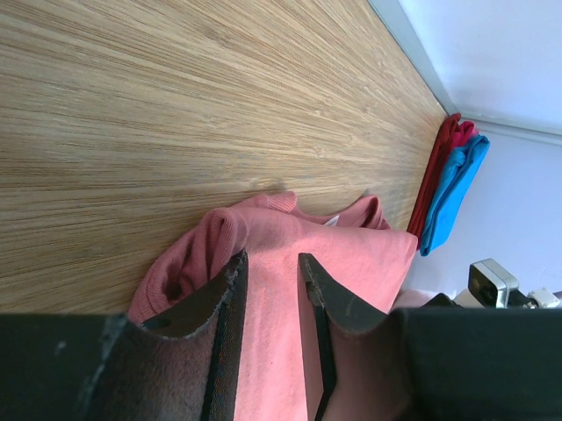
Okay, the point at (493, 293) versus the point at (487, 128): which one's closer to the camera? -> point at (493, 293)
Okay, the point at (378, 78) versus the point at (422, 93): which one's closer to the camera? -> point at (378, 78)
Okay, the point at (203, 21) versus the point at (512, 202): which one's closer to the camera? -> point at (203, 21)
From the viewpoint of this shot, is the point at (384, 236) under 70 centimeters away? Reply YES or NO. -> YES
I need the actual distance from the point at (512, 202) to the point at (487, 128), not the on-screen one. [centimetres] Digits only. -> 16.8
